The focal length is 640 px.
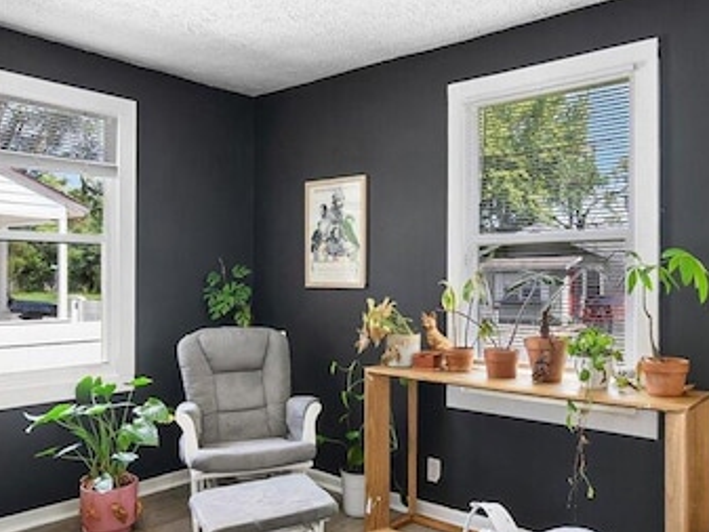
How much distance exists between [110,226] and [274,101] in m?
1.38

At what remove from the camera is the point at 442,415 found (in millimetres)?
3498

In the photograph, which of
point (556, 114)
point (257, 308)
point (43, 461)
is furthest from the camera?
point (257, 308)

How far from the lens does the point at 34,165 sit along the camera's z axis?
3691 mm

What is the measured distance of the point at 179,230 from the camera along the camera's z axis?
14.0ft

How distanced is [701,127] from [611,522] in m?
1.81

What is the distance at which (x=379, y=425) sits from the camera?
3383 mm

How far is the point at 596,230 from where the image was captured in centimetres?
292

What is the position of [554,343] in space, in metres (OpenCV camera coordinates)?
(0.91, 0.35, 2.79)

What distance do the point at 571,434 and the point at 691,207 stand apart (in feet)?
3.93

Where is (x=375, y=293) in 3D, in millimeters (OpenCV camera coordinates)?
(144, 165, 3872)

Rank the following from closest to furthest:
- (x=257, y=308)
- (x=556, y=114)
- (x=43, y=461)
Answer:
(x=556, y=114) → (x=43, y=461) → (x=257, y=308)

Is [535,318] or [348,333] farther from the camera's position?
[348,333]

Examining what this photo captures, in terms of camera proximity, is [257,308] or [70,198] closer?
[70,198]

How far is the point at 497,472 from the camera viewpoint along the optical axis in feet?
10.6

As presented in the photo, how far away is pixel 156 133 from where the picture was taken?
4167mm

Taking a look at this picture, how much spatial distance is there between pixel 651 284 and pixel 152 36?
9.35 feet

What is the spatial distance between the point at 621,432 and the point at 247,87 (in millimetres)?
3261

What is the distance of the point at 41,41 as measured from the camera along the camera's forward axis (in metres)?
3.69

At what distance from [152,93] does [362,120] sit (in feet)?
4.38

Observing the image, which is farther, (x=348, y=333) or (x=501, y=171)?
(x=348, y=333)

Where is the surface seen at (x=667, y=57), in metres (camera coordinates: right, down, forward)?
(1.38, -0.92, 2.64)

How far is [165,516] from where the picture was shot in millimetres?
3687
